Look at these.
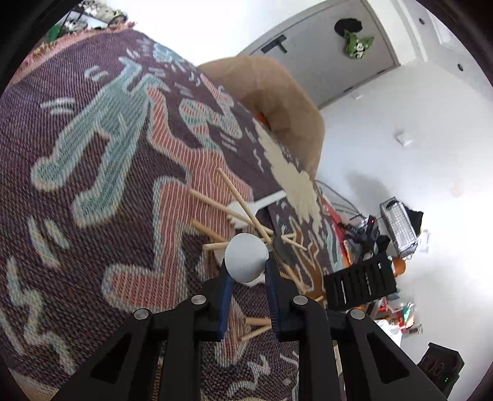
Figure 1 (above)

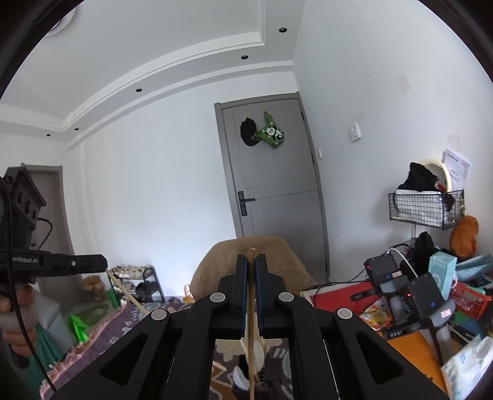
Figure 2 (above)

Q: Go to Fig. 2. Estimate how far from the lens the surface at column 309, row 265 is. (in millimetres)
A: 1820
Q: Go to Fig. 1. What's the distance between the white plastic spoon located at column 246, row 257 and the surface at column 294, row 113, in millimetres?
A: 653
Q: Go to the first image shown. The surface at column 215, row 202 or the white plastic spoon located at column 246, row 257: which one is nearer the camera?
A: white plastic spoon located at column 246, row 257
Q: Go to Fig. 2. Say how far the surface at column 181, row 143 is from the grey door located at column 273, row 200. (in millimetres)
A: 1081
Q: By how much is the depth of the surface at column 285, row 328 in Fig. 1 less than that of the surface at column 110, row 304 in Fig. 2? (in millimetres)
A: 1733
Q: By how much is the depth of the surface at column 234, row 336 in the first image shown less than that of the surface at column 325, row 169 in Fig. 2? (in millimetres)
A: 1395
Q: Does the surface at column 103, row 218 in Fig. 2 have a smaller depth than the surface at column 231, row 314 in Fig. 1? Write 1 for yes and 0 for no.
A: 0
